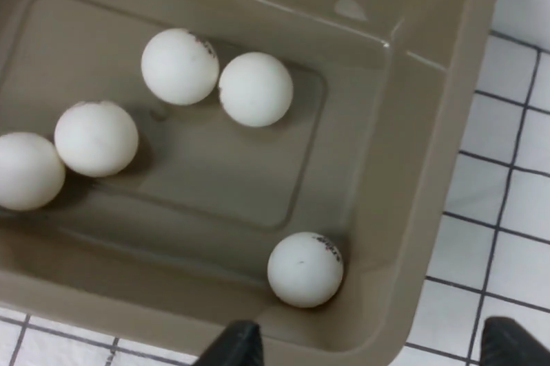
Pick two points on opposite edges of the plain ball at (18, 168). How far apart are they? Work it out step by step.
True span ≈ 3.9 cm
Endpoints: (2, 135), (38, 207)
Apparent span = √((38 - 2)² + (207 - 135)²) = 80 px
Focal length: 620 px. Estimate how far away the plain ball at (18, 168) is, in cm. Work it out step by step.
Distance = focal length · true span / apparent span = 620 · 3.9 / 80 = 30.2 cm
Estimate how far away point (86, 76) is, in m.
0.350
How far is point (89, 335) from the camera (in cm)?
33.3
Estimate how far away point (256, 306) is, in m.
0.314
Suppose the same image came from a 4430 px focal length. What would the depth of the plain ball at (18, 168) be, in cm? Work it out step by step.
Distance = focal length · true span / apparent span = 4430 · 3.9 / 80 = 216.0 cm
